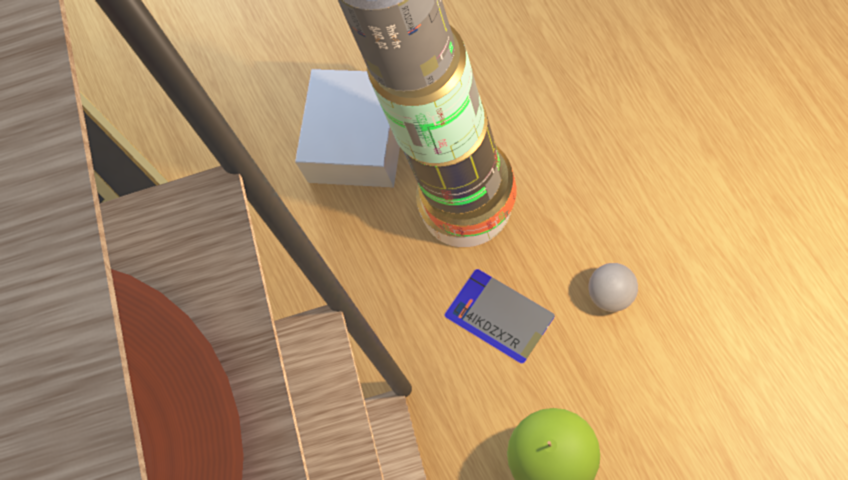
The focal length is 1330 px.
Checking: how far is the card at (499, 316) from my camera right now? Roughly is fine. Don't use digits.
Forty-seven inches
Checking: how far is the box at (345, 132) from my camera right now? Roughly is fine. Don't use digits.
Forty-eight inches
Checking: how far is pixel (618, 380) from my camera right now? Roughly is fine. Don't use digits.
Forty-five inches
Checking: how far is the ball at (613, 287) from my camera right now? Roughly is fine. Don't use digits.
Forty-five inches
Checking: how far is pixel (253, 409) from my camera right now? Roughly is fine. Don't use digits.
Twenty-six inches
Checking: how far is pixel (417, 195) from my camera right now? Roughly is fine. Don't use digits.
Forty-eight inches
